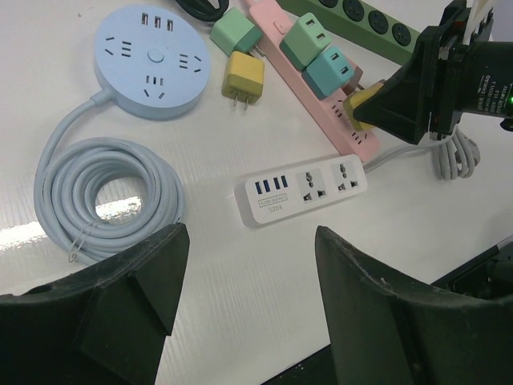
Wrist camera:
Assuming camera axes x right, y down, z forward, what's the position vector of the pink power strip with respect to the gripper fingertips, in inches?
(0.6, -8.9, 8.5)
